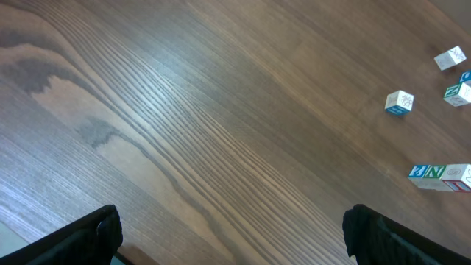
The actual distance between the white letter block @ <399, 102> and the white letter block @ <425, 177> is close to thirteen centimetres.
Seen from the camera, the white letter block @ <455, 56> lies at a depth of forty-five centimetres.
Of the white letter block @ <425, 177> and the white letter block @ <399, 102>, the white letter block @ <399, 102> is less tall.
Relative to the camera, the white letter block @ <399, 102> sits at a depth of forty-one centimetres.
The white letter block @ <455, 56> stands three centimetres high.
